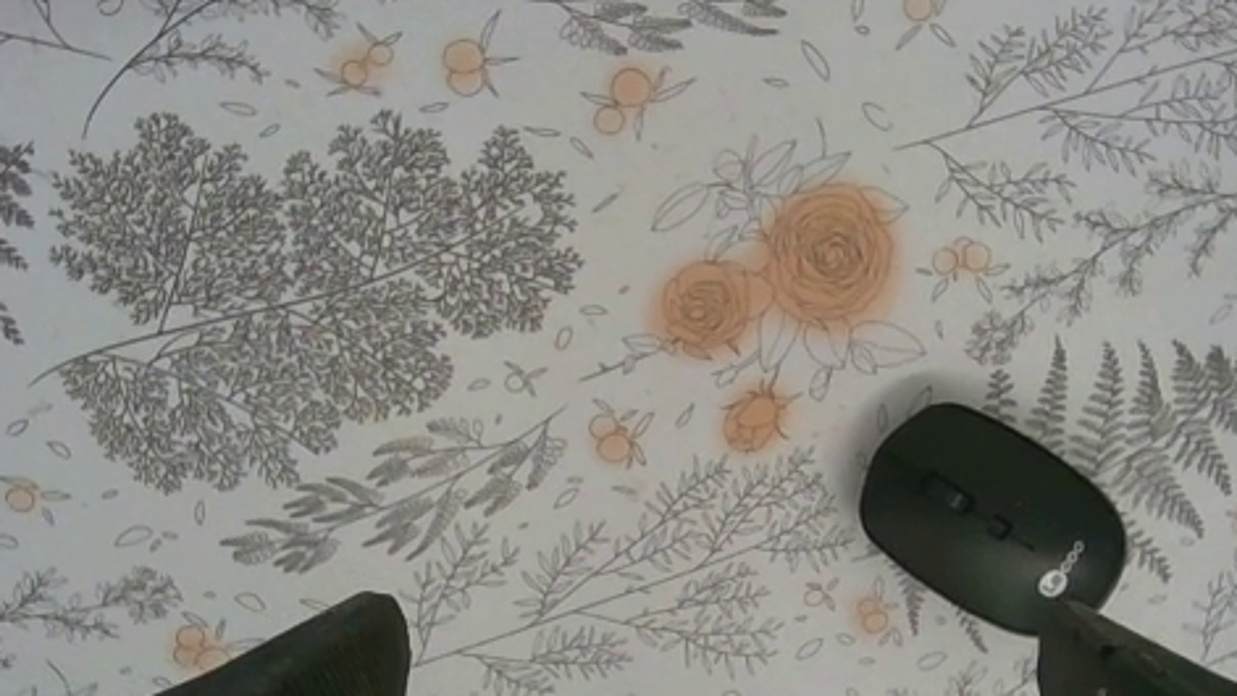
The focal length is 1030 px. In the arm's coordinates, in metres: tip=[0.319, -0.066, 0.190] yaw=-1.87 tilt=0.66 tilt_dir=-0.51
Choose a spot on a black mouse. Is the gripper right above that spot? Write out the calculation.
Black mouse: at (991, 516)
Spot straight below the gripper: (629, 423)
Error right in the picture ≈ 0.111 m
Error up in the picture ≈ -0.028 m
Picture right, in the arm's axes = (cos(yaw), sin(yaw)) = (cos(-1.87), sin(-1.87)) = (-0.295, -0.956)
Picture up, in the arm's axes = (-sin(yaw), cos(yaw)) = (0.956, -0.295)
Move = error right * picture right + error up * picture up = 0.111 * (-0.295, -0.956) + (-0.028) * (0.956, -0.295) = (-0.060, -0.098) m
New position = tip + move = (0.319, -0.066) + (-0.060, -0.098) = (0.259, -0.164) m
Length of the move = sqrt((-0.060)^2 + (-0.098)^2) = 0.115 m
Lined up (within 0.02 m)? 0.115 >= 0.02, so no
